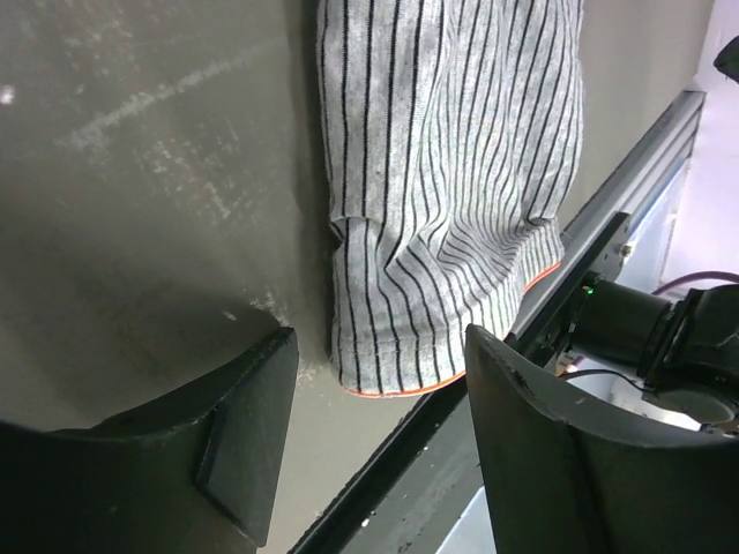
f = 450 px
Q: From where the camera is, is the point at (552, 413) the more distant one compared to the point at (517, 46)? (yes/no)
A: no
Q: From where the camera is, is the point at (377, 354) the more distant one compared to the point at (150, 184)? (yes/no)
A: yes
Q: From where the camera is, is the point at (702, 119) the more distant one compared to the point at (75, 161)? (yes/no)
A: yes
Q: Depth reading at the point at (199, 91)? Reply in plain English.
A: Its depth is about 10.3 centimeters.
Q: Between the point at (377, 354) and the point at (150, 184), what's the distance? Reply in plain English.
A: Roughly 8.7 centimeters.
